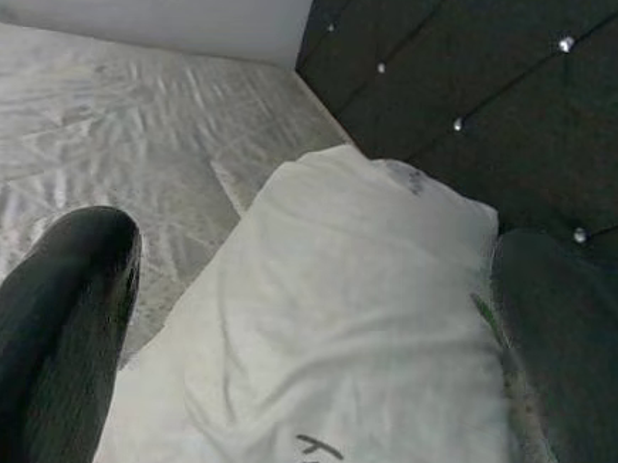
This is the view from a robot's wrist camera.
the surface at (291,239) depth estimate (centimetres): 56.7
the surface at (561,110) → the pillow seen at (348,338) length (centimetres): 44.9
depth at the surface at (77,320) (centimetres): 7.1
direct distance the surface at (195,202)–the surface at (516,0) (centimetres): 52.9
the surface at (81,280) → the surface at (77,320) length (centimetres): 0.6
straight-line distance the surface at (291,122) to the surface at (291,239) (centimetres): 64.2
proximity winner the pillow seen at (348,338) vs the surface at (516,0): pillow seen at (348,338)
